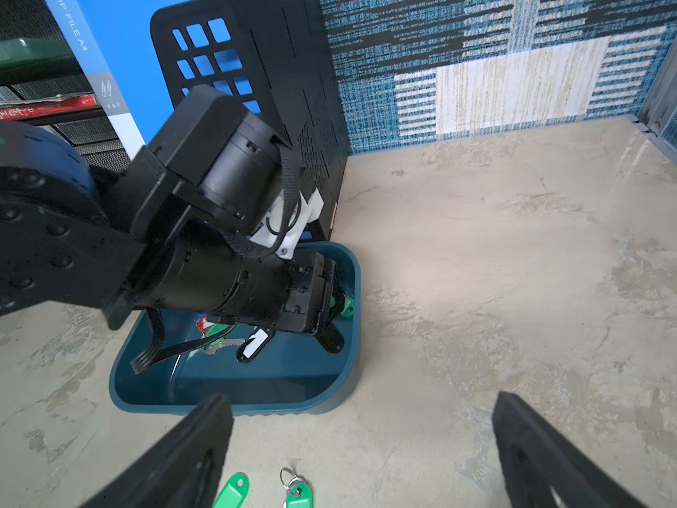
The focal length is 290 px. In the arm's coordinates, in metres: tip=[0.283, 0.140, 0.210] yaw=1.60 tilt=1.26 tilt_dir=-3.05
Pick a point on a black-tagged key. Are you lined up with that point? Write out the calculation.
Black-tagged key: pixel (257, 344)
Going straight down, the gripper lands at: (410, 500)
Gap right in the picture ≈ -0.160 m
Gap up in the picture ≈ 0.133 m
Picture right, in the arm's axes = (cos(yaw), sin(yaw)) = (cos(1.60), sin(1.60)) = (-0.029, 1.000)
Picture up, in the arm's axes = (-sin(yaw), cos(yaw)) = (-1.000, -0.029)
Move = gap right × picture right + gap up × picture up = -0.160 × (-0.029, 1.000) + 0.133 × (-1.000, -0.029) = (-0.128, -0.164) m
New position = tip + move = (0.283, 0.140) + (-0.128, -0.164) = (0.155, -0.024) m
Length of the move = √((-0.128)² + (-0.164)²) = 0.208 m
Lined up (within 0.02 m)? 0.208 ≥ 0.02, so no
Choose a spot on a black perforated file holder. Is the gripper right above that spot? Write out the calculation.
Black perforated file holder: pixel (301, 102)
Going straight down, the gripper lands at: (410, 500)
Gap right in the picture ≈ -0.078 m
Gap up in the picture ≈ 0.325 m
Picture right, in the arm's axes = (cos(yaw), sin(yaw)) = (cos(1.60), sin(1.60)) = (-0.029, 1.000)
Picture up, in the arm's axes = (-sin(yaw), cos(yaw)) = (-1.000, -0.029)
Move = gap right × picture right + gap up × picture up = -0.078 × (-0.029, 1.000) + 0.325 × (-1.000, -0.029) = (-0.323, -0.087) m
New position = tip + move = (0.283, 0.140) + (-0.323, -0.087) = (-0.040, 0.053) m
Length of the move = √((-0.323)² + (-0.087)²) = 0.335 m
Lined up (within 0.02 m)? 0.335 ≥ 0.02, so no
